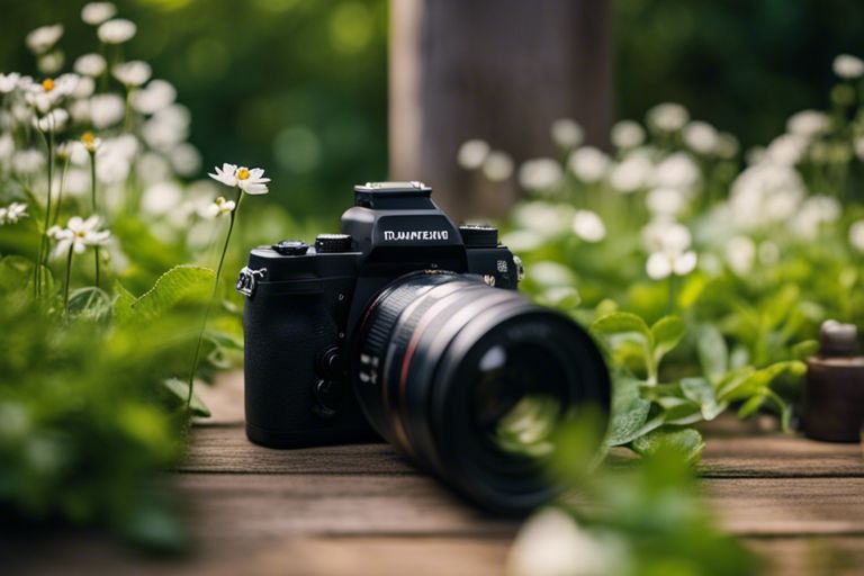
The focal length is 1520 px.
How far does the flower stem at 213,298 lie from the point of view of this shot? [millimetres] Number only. 641
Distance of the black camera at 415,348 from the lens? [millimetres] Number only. 588
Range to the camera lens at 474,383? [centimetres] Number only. 56.6
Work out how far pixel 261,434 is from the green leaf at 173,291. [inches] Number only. 3.0
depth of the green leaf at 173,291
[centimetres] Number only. 64.2
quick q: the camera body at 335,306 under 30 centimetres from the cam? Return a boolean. False
